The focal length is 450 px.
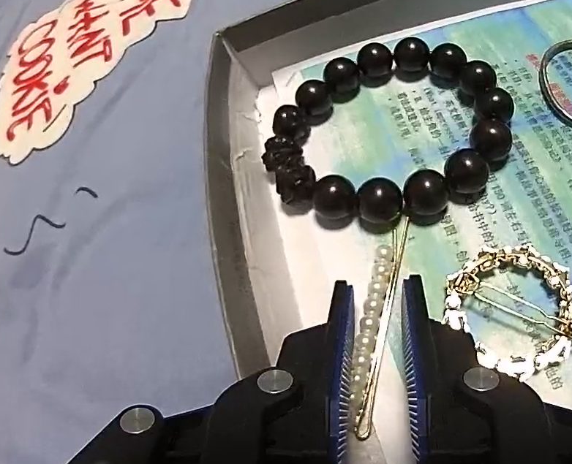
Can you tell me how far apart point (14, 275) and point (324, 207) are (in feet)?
0.469

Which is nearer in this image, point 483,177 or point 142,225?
point 483,177

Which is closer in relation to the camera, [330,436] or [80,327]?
[330,436]

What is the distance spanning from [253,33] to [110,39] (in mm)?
119

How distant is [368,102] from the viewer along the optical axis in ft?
0.537

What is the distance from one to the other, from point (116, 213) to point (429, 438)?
147 mm

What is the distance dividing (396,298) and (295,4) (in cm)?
11.7

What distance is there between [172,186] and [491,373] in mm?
135

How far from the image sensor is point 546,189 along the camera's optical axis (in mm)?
128

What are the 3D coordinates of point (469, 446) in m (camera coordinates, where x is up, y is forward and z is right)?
(-0.036, 0.064, 0.028)

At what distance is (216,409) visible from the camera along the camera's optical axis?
2.96 inches

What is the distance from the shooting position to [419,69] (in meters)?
0.162

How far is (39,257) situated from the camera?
17.6cm

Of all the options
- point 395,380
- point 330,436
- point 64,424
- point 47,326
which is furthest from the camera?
point 47,326

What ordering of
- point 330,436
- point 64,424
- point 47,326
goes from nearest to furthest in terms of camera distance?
1. point 330,436
2. point 64,424
3. point 47,326

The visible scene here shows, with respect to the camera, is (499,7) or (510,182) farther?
(499,7)

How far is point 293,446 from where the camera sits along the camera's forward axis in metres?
0.069

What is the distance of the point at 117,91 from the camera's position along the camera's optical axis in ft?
0.686

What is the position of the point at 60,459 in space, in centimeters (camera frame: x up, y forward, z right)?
(-8.2, 13.3, -8.5)

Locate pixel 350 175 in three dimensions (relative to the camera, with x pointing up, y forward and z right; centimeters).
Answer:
(1.9, 15.2, 2.2)

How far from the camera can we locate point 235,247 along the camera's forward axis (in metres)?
0.126

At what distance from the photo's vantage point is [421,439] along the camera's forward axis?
6.9 cm

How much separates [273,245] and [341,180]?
0.030 m
